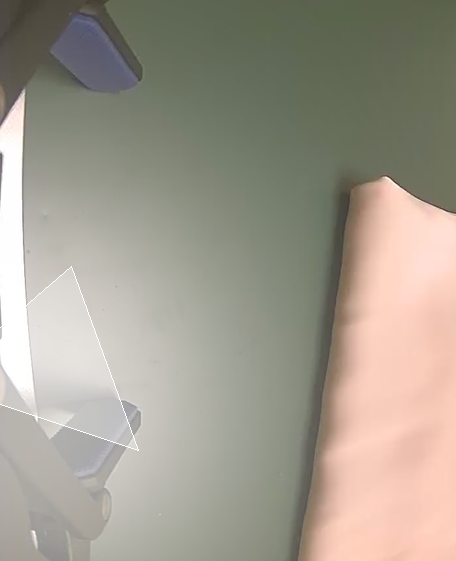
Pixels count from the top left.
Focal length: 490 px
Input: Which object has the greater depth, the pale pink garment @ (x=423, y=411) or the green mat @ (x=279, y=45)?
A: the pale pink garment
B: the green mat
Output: A
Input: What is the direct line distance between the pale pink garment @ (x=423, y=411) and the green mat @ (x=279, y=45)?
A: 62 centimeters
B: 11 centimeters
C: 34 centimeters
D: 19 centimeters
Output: D
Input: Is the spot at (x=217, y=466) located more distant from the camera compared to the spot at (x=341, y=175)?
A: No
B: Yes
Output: A
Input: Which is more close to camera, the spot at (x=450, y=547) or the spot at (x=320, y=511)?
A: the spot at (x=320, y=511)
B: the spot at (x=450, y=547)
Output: A
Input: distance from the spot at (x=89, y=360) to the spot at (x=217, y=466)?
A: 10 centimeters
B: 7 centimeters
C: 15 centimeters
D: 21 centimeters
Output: B
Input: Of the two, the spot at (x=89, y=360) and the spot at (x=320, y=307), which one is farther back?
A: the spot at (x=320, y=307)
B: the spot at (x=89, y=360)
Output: A
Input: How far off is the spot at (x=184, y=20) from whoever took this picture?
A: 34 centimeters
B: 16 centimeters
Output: B
